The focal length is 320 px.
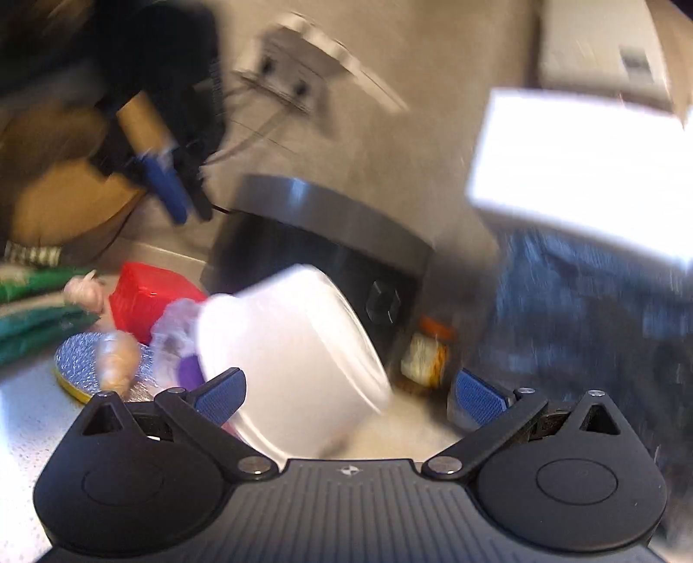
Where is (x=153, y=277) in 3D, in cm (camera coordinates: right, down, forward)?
(-21.9, -1.9, 31.5)

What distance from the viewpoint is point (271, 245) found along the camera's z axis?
34.8cm

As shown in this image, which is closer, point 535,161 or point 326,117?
point 535,161

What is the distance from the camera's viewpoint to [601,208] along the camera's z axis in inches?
9.20

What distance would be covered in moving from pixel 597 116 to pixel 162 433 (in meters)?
0.439

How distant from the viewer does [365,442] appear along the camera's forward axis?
0.272 m

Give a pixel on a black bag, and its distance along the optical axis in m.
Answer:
(585, 325), 0.250 m

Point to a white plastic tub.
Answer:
(295, 354)

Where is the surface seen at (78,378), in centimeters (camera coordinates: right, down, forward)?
(-18.3, 5.7, 15.5)

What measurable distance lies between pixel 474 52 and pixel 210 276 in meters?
0.779

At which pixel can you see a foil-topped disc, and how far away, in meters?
(81, 358), 0.173 meters

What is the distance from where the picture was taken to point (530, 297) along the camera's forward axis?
30.1cm

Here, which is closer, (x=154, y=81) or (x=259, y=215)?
(x=154, y=81)

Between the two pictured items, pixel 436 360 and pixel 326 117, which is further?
pixel 326 117

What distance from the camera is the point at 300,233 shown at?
33.8 cm

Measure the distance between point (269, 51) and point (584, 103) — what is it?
23.61 inches

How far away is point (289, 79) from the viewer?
0.580 meters

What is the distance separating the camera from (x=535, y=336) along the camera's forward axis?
289mm

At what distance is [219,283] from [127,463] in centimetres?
38.6

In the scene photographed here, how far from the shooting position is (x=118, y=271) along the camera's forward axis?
18.29 inches
